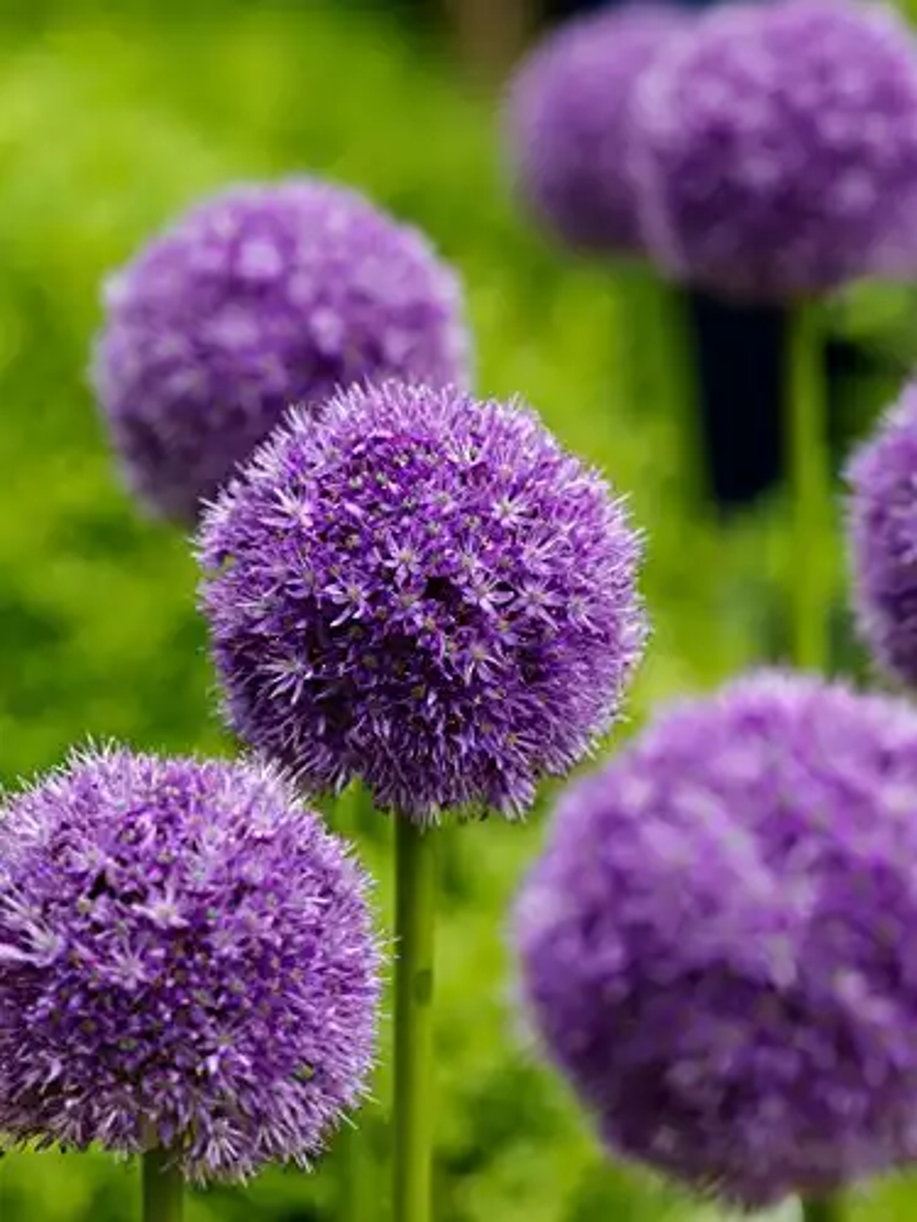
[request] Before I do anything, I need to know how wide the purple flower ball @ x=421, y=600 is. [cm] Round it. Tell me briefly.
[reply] It's about 11 centimeters across.
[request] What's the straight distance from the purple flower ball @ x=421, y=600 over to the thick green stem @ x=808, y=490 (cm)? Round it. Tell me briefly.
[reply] About 46 centimeters apart.
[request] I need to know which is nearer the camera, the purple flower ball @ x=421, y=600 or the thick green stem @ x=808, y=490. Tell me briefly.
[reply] The purple flower ball is nearer the lens.
